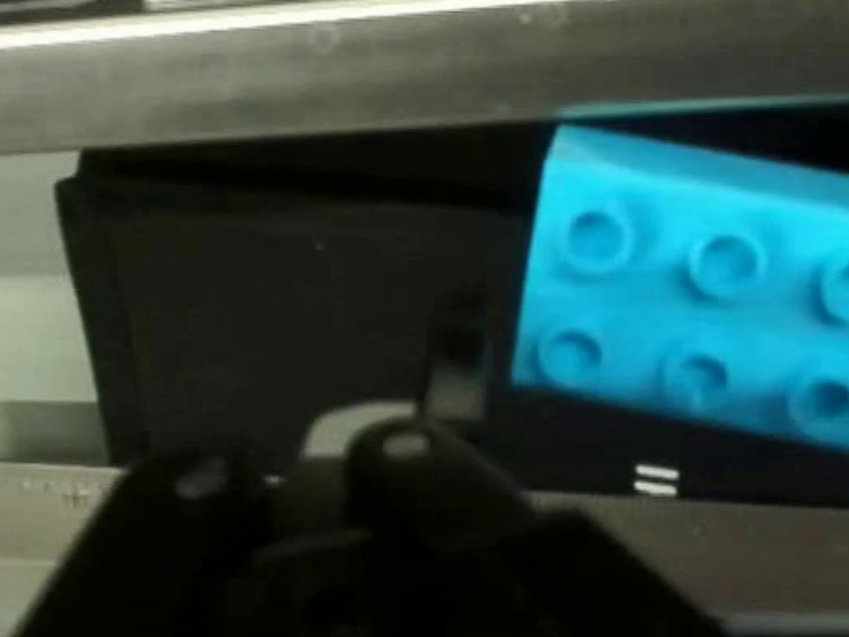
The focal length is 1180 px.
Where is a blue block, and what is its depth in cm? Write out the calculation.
Pixel: (777, 299)
Opposite edges: (764, 433), (814, 171)
Span in pixels = √((814 - 764)² + (433 - 171)²) = 267 px
Actual span ≈ 3.5 cm
Distance = focal length × actual span / span in pixels = 1180 × 3.5 / 267 = 15.5 cm
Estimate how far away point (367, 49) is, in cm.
20.6
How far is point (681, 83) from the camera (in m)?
0.200
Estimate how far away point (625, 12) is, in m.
0.197
